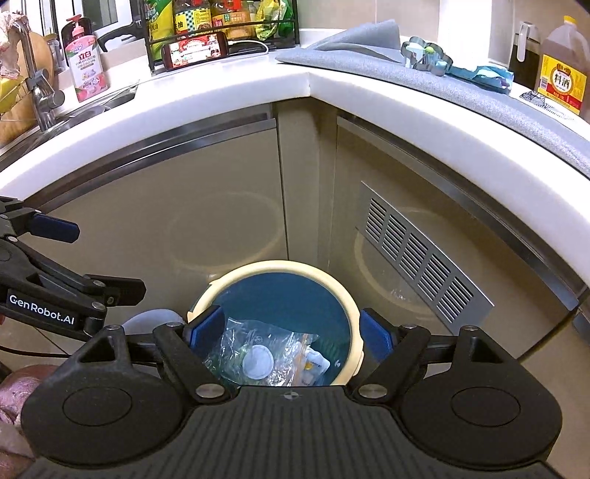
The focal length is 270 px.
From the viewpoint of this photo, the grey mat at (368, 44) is 0.423 m away.
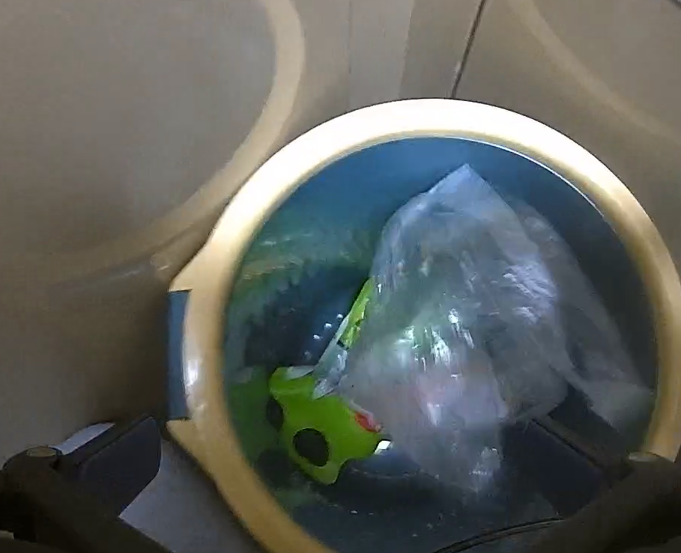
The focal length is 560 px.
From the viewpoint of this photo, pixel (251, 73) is 0.244 m away.
